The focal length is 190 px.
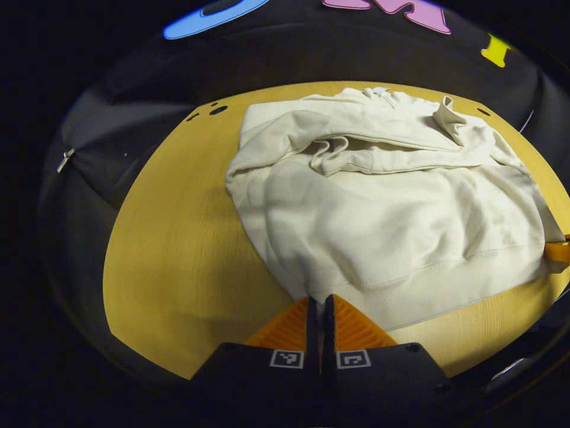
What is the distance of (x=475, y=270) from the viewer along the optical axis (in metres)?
0.097

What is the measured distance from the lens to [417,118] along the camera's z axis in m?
0.235

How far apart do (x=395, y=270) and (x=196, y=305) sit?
0.186 m

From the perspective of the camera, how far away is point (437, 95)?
1.125 ft

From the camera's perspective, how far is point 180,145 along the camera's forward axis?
1.222 ft

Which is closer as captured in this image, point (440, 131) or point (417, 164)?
point (417, 164)

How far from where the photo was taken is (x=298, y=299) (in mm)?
136

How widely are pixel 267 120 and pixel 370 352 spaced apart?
0.334 m

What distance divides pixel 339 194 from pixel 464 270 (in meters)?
0.143

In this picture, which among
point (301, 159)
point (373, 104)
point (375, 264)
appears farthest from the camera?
point (373, 104)

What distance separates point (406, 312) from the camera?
0.340ft

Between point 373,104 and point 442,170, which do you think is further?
point 373,104

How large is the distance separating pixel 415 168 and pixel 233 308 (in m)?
0.243

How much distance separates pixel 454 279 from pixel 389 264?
6.8 cm

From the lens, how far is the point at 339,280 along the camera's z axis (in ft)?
0.431

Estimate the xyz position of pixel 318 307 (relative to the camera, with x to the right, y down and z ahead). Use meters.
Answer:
(0.022, 0.078, 0.123)

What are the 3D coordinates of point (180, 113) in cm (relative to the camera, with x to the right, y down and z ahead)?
(-40.5, -40.4, 52.5)

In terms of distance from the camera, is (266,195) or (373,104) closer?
(266,195)

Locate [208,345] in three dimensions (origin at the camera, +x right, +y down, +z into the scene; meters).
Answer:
(-0.083, 0.138, 0.131)

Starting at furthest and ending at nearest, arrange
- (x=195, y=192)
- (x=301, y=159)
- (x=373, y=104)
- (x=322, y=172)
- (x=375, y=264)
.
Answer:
(x=373, y=104) > (x=195, y=192) > (x=301, y=159) > (x=322, y=172) > (x=375, y=264)

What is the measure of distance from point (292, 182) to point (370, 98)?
1.080ft

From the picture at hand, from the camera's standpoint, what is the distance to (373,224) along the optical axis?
0.145 meters

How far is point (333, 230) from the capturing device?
0.147m
